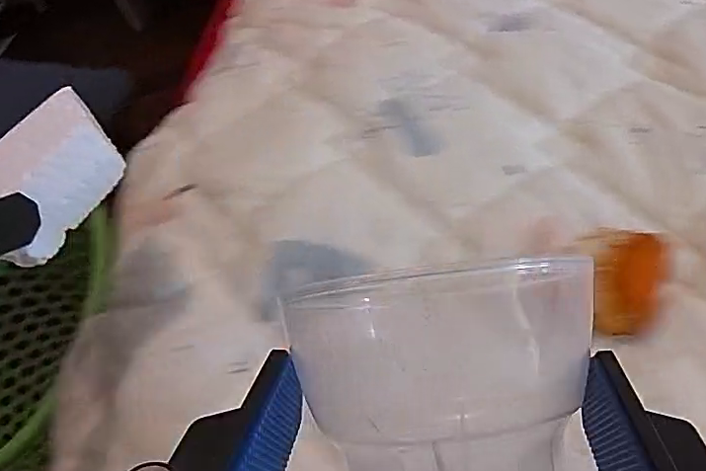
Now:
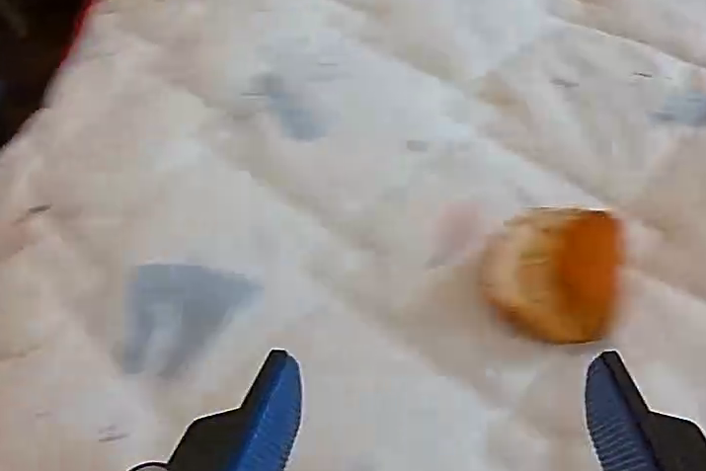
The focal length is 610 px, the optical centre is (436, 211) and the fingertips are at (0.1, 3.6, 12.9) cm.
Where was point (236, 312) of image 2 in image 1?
[357, 284]
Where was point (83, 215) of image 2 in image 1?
[228, 196]
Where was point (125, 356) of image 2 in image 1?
[261, 309]
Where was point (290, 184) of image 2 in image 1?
[408, 189]
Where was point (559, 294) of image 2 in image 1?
[616, 296]
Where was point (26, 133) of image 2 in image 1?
[171, 124]
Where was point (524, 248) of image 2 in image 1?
[592, 258]
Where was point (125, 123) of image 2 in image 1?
[267, 126]
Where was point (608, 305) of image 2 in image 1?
[652, 310]
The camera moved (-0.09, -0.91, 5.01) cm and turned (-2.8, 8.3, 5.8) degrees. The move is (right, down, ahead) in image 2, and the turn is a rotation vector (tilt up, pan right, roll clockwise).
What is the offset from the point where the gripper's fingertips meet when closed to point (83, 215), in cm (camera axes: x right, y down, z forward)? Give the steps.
In image 1: (228, 196)
Lens distortion: too large to triangulate
Depth ≈ 20.4 cm
Right of the camera ≈ -13.4 cm
Down from the camera ≈ 0.2 cm
From the fingertips = (right, down, depth) - fingertips = (-13.4, 0.2, 20.4) - (0.1, 3.6, 12.9) = (-13.5, -3.4, 7.5) cm
Would the fingertips close on that exact spot? no
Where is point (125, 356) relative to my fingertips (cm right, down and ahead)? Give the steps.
In image 1: (261, 309)
Lens distortion: too large to triangulate
Depth ≈ 17.1 cm
Right of the camera ≈ -9.8 cm
Down from the camera ≈ 4.6 cm
From the fingertips = (right, down, depth) - fingertips = (-9.8, 4.6, 17.1) - (0.1, 3.6, 12.9) = (-9.9, 1.0, 4.2) cm
Would the fingertips close on that exact spot? no
